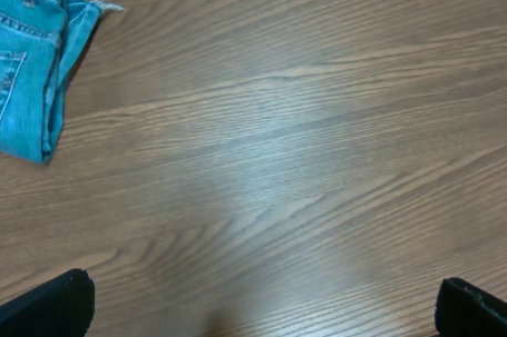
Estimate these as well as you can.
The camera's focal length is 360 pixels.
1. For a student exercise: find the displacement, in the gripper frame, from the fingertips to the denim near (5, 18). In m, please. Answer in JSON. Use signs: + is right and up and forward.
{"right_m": -0.276, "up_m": 0.043, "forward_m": 0.334}
